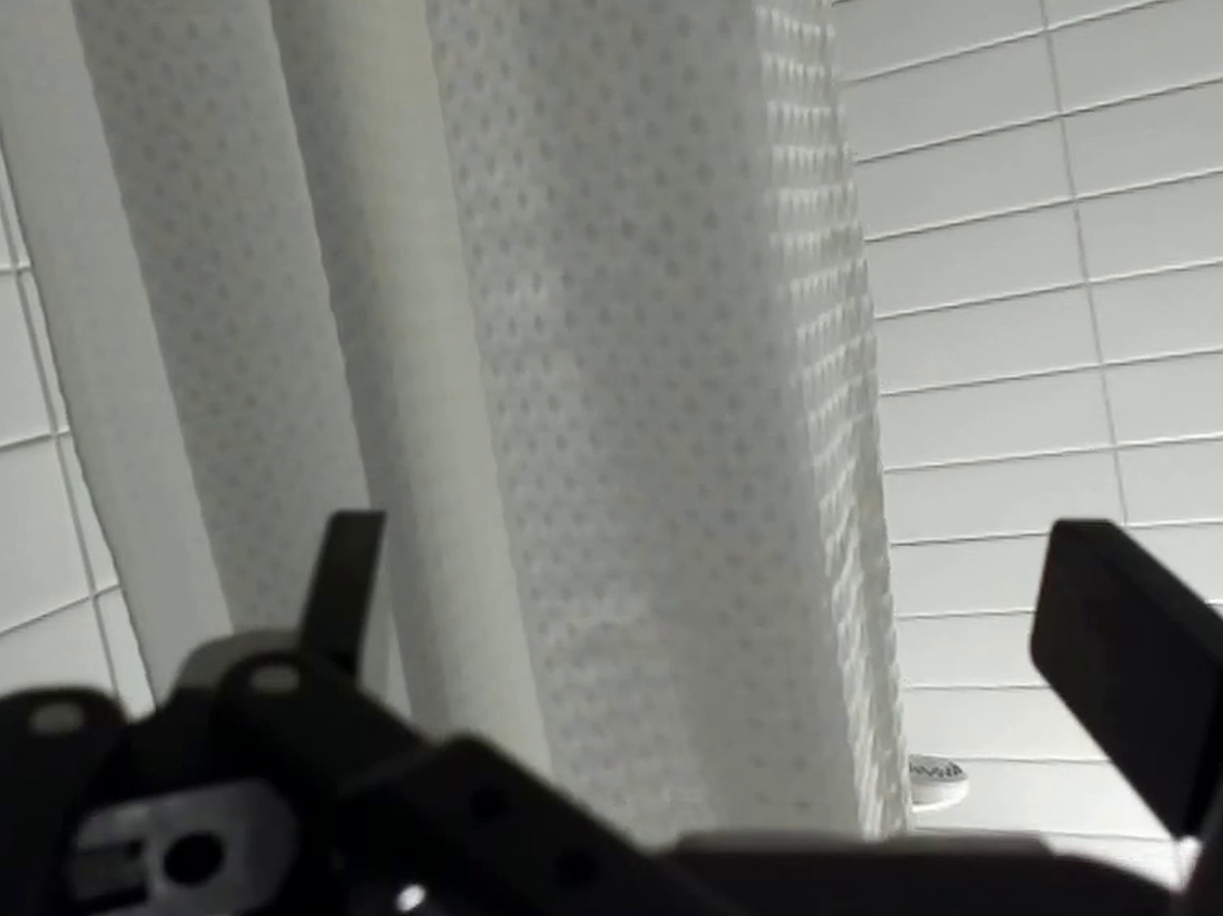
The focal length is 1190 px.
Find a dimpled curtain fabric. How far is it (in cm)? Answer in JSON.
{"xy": [439, 64], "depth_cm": 27.1}
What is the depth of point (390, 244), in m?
0.28
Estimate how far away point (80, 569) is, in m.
0.54
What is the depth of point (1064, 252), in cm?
108.6
